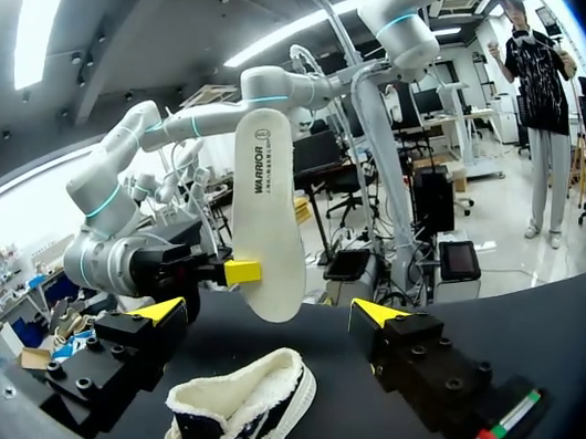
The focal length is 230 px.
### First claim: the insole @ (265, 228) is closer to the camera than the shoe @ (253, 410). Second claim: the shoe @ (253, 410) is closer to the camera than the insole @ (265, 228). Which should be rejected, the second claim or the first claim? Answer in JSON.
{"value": "the first claim"}

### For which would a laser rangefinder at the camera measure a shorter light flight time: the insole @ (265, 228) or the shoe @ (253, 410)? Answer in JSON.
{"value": "the shoe"}

